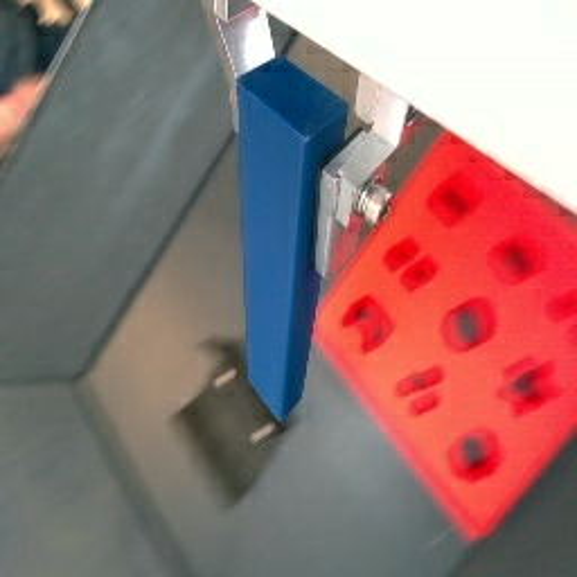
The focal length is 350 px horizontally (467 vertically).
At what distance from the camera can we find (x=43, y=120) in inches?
18.22

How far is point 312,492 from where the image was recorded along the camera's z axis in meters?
0.436

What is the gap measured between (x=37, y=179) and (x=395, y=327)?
19.34 inches

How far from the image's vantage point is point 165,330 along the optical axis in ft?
1.742

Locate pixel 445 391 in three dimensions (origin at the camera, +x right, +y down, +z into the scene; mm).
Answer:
(166, 78, 356)

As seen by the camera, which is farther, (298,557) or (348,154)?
(298,557)

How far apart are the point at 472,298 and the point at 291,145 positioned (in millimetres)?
313

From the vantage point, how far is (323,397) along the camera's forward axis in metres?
0.444

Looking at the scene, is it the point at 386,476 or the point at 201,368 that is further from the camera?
the point at 201,368

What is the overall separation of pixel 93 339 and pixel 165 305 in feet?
0.433

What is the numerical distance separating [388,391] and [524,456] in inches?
5.05

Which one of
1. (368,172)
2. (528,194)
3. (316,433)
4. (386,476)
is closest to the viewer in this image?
(368,172)

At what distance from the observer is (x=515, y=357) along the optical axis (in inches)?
13.34

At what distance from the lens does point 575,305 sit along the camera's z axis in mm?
335

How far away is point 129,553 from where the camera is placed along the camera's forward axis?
471mm

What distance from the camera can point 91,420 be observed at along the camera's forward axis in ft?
1.794

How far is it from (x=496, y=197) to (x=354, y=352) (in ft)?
0.622

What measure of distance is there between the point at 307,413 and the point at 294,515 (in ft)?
0.315

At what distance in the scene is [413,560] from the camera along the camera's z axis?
39.2 centimetres

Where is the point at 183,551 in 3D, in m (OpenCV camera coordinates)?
(-0.136, 0.273, 0.484)

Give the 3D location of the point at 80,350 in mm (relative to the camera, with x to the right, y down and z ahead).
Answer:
(-322, 74, 557)

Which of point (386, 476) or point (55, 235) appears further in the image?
point (55, 235)

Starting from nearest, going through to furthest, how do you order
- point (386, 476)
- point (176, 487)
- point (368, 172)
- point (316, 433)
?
point (368, 172) → point (386, 476) → point (316, 433) → point (176, 487)
